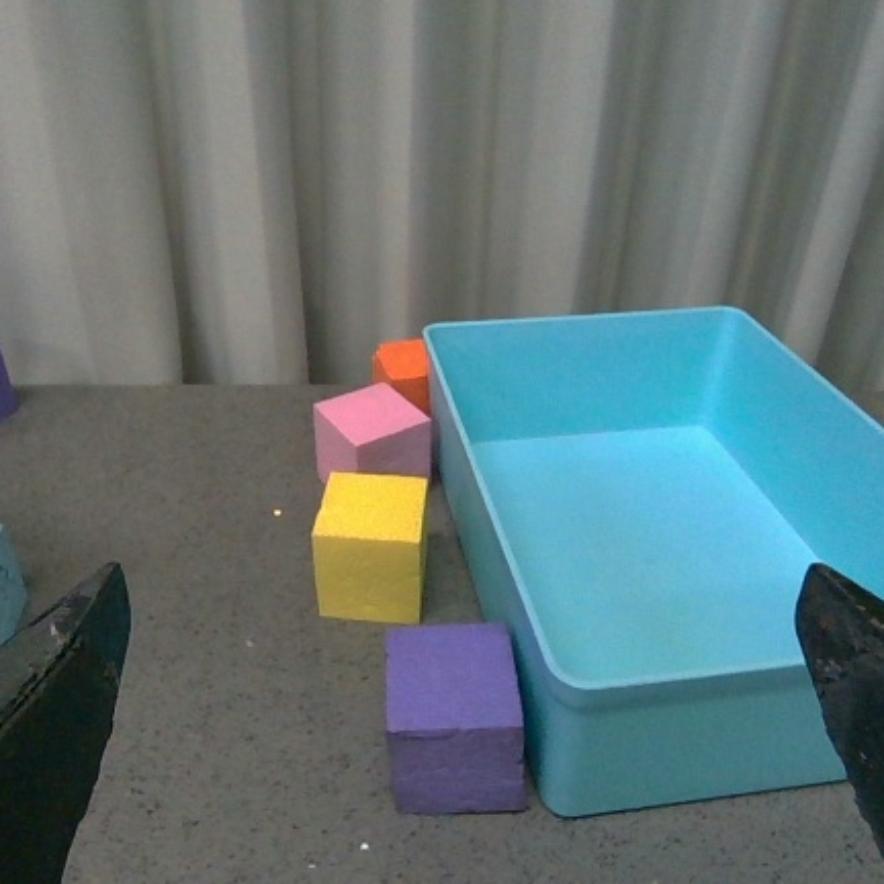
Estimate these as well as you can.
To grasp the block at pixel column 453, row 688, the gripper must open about 2.2 in.
